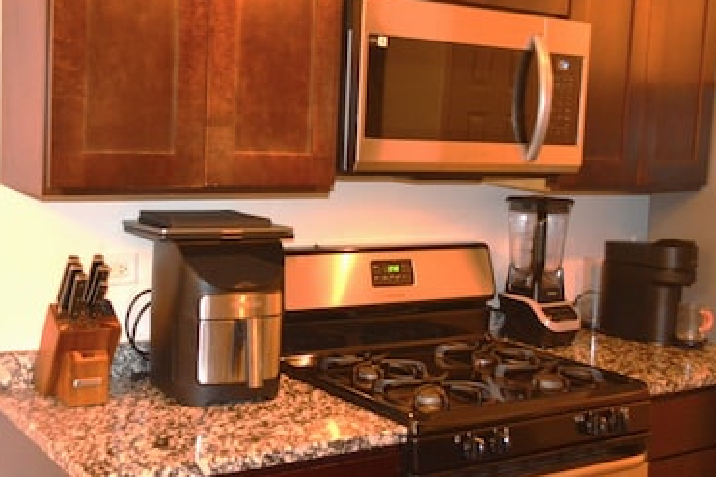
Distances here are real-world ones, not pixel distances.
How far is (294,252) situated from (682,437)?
1.15m

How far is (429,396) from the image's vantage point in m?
1.97

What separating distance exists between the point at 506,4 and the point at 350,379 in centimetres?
104

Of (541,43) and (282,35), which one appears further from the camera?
(541,43)

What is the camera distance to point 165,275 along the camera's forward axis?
1956 millimetres

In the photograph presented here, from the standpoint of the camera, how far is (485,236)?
2.87 metres

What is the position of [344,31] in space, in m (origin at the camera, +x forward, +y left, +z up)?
(2.06, 0.03, 0.48)

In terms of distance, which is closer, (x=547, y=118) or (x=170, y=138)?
(x=170, y=138)

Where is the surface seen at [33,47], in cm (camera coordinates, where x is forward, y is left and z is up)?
(174, 66, 39)

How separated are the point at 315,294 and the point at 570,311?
2.68 ft

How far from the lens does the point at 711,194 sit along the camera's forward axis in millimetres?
2949

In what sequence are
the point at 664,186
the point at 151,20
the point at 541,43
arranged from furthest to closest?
the point at 664,186, the point at 541,43, the point at 151,20

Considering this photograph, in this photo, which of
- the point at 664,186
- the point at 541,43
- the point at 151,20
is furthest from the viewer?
the point at 664,186

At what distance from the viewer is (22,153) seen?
1.82m

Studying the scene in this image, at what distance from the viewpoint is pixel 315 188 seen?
6.83 feet

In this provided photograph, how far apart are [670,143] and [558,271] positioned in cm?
51

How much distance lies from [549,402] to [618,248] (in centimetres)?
97

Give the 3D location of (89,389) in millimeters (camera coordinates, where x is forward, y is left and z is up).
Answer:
(1861, 571, -321)

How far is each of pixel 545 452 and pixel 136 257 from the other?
1.07 metres

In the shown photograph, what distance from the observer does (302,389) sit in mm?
2100

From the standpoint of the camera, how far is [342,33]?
206 centimetres

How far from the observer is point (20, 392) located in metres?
1.96

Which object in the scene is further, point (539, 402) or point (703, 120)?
point (703, 120)
